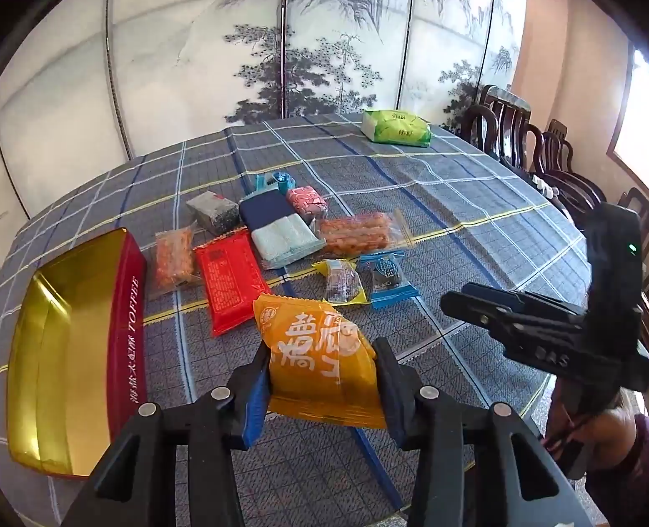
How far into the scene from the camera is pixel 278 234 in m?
0.249

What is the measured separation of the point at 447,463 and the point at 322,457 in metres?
0.124

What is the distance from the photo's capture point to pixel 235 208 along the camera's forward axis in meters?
0.272

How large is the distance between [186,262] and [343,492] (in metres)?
0.234

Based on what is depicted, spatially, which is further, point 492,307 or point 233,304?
point 233,304

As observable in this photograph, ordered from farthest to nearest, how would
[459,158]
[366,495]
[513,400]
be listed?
[459,158] > [513,400] > [366,495]

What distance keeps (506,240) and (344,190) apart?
0.798ft

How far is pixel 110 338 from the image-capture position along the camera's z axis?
5.03 inches

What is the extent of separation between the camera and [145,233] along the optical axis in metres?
0.274

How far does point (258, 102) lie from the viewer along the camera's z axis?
25.43 inches

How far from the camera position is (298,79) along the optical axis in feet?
2.098

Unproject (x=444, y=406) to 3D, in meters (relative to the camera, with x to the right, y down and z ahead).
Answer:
(0.037, 0.044, 0.064)

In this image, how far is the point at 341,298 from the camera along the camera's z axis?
0.674ft

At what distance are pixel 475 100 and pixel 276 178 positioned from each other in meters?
1.276

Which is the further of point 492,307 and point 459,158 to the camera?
point 459,158

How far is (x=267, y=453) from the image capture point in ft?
0.434

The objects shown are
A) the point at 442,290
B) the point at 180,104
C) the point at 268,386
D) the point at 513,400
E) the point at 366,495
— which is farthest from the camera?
the point at 180,104

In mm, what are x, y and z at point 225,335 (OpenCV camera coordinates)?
(-80, 58, 191)

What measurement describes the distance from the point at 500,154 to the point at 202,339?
1495 millimetres

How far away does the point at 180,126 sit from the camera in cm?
59.3

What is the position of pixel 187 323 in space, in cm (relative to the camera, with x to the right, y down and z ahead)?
(-11.9, 5.1, 19.6)

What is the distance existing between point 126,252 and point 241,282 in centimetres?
12.1

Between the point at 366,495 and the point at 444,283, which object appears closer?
the point at 366,495
